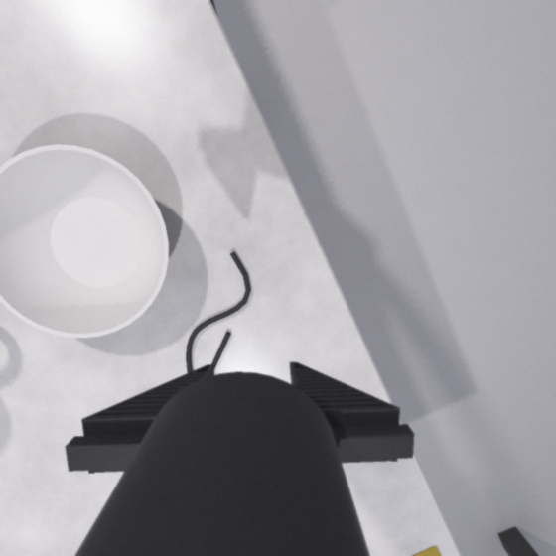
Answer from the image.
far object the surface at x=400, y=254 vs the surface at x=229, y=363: the surface at x=400, y=254
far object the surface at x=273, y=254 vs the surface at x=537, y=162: the surface at x=537, y=162
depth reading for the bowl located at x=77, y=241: 246 millimetres
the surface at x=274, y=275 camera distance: 258 millimetres
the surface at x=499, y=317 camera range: 1175 millimetres
